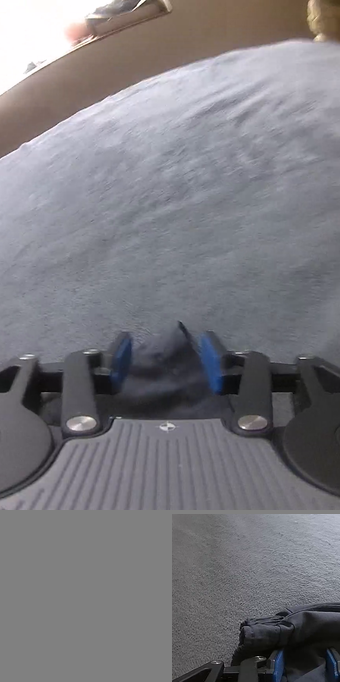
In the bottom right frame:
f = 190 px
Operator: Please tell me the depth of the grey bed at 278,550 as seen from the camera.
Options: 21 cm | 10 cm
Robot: 21 cm
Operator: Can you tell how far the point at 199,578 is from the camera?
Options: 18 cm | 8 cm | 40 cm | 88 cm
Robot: 18 cm
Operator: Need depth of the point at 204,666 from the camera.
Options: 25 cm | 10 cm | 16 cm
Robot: 10 cm
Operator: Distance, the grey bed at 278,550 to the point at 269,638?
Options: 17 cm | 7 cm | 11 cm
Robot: 11 cm
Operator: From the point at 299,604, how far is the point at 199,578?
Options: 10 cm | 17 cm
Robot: 10 cm
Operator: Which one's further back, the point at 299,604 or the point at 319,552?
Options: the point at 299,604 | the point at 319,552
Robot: the point at 319,552
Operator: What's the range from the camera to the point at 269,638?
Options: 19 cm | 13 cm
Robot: 13 cm
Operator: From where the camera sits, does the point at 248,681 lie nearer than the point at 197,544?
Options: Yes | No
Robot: Yes
